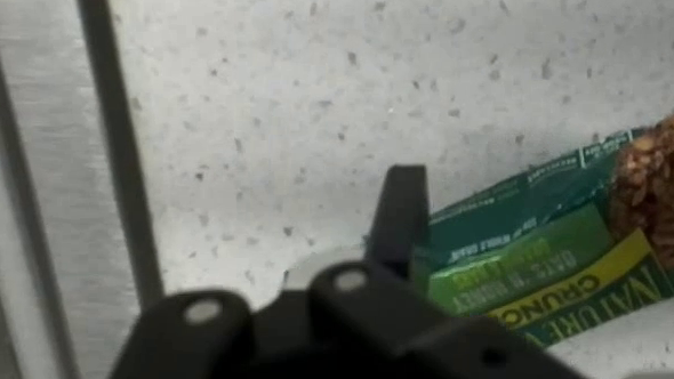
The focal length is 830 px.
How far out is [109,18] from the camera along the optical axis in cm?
21.4

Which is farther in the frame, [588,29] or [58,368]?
[58,368]

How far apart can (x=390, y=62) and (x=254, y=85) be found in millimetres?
35

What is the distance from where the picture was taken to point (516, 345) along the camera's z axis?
0.304ft

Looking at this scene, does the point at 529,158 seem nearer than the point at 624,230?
No

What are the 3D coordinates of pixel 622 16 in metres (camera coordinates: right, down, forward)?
(0.066, -0.040, 0.185)

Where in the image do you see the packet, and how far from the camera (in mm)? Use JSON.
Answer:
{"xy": [556, 244], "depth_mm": 191}

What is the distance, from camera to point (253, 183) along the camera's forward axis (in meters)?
0.23

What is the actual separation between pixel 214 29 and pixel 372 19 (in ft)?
0.13

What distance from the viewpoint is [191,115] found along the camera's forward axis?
0.731ft

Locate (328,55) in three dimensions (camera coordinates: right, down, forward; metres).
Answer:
(-0.002, -0.033, 0.206)

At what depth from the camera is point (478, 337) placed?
95mm

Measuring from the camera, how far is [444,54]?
0.20 meters

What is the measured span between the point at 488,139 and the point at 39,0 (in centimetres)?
11.3

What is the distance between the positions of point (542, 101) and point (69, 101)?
118 mm

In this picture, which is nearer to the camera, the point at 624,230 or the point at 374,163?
the point at 624,230

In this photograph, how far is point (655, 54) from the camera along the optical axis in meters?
0.19

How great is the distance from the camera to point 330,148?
21.9 centimetres
